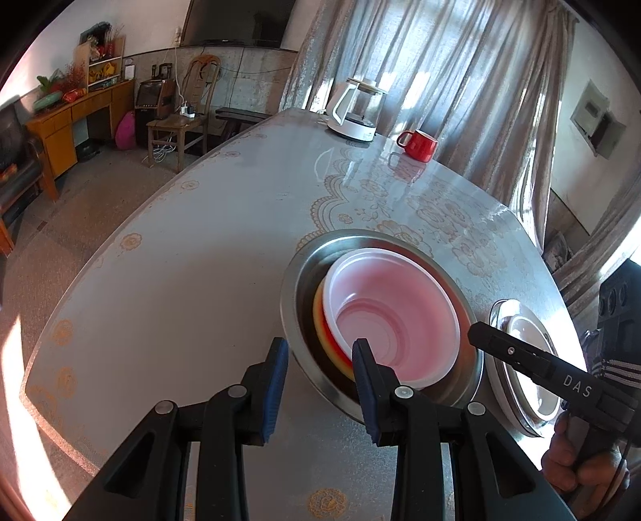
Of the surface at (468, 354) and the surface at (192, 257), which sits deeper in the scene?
The surface at (192, 257).
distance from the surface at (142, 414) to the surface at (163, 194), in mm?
Approximately 260 mm.
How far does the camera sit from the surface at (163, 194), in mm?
Approximately 260 mm.
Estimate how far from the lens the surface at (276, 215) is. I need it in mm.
Approximately 288 mm.
